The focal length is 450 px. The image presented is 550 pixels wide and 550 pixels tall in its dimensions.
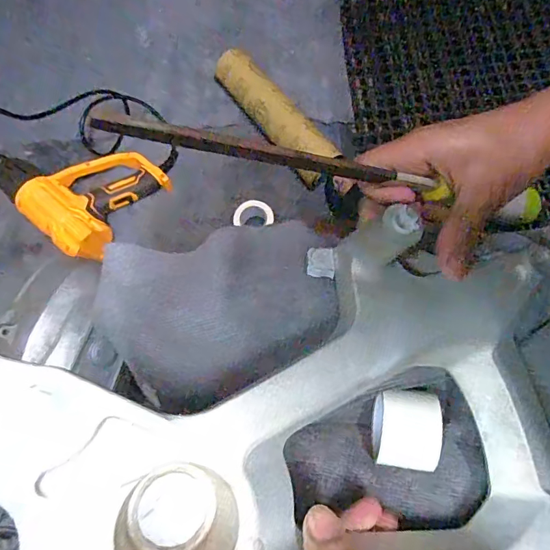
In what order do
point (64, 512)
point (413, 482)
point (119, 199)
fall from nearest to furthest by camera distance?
point (64, 512), point (413, 482), point (119, 199)

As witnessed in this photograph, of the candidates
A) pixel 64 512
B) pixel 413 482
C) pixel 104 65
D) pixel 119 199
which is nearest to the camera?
pixel 64 512

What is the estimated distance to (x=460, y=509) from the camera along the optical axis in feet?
0.917

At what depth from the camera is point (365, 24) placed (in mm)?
833

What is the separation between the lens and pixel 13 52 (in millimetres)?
911

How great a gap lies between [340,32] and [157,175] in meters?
0.451

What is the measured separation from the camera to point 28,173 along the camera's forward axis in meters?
0.757

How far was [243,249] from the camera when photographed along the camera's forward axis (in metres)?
0.305

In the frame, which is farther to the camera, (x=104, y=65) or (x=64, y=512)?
(x=104, y=65)

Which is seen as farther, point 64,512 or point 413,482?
point 413,482

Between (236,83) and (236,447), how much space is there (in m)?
0.664

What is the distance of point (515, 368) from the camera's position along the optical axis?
0.290m

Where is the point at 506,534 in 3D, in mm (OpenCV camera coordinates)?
(128, 142, 251)

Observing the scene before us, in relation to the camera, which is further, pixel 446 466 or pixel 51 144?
pixel 51 144

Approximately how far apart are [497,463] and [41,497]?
0.242 metres

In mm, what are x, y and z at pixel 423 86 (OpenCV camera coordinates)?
(280, -354, 807)

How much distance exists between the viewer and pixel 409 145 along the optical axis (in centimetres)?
26.1

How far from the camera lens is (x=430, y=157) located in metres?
0.258

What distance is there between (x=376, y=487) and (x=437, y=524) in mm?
40

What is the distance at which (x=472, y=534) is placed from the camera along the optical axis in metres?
0.253

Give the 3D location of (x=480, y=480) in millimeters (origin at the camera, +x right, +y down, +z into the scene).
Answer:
(133, 131, 291)

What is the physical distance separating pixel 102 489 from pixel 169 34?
846 mm

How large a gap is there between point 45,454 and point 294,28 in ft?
2.786
